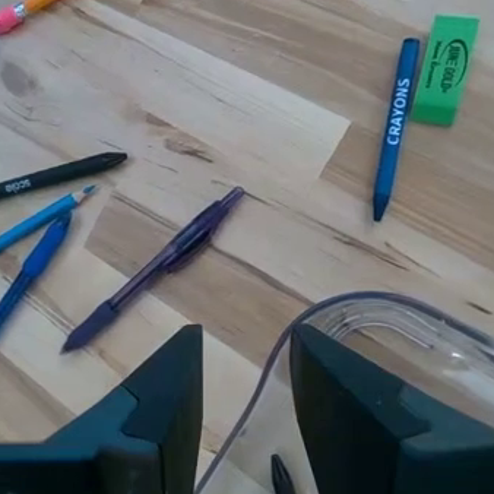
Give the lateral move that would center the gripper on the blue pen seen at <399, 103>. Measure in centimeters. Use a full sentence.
The left-right offset of the blue pen seen at <399, 103> with respect to the end effector is 8.2cm to the right.

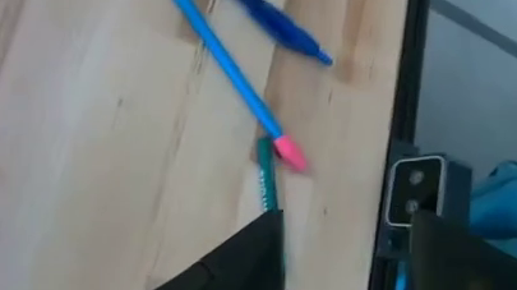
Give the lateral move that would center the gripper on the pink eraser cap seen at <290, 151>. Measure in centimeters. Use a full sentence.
The left-right offset of the pink eraser cap seen at <290, 151> with respect to the end effector is 2.6cm to the left.

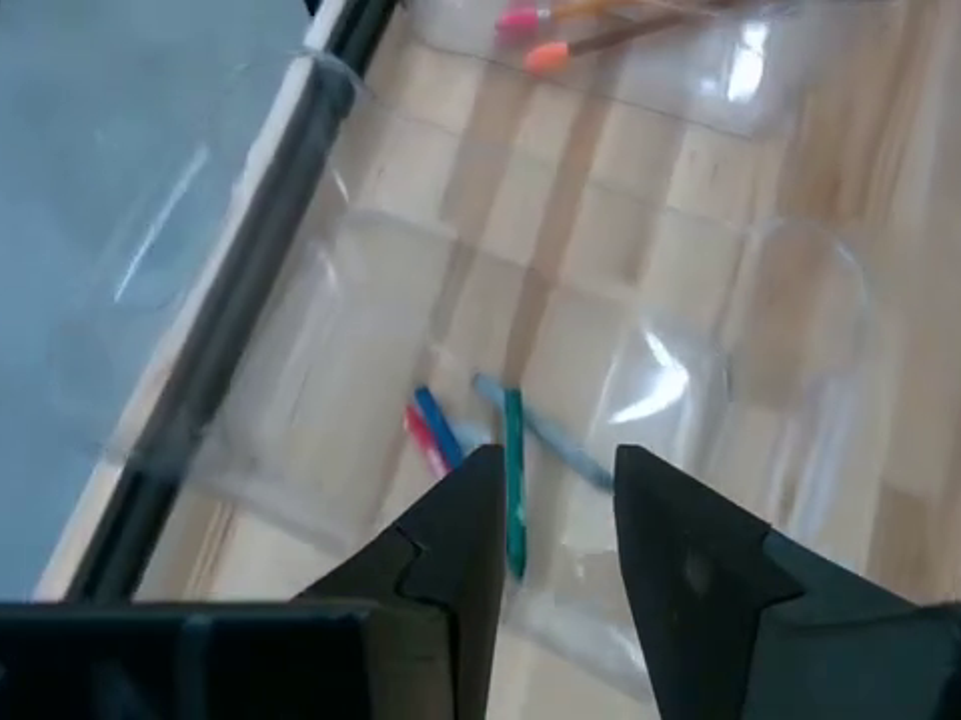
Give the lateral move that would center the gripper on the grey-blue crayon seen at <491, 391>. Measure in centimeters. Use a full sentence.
The left-right offset of the grey-blue crayon seen at <491, 391> with respect to the end effector is 2.1cm to the left.

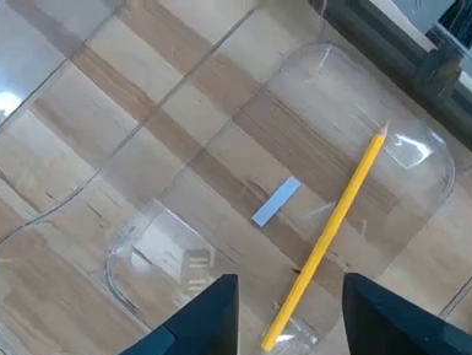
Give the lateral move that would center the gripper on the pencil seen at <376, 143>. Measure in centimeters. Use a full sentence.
The left-right offset of the pencil seen at <376, 143> with respect to the end effector is 7.1cm to the right.

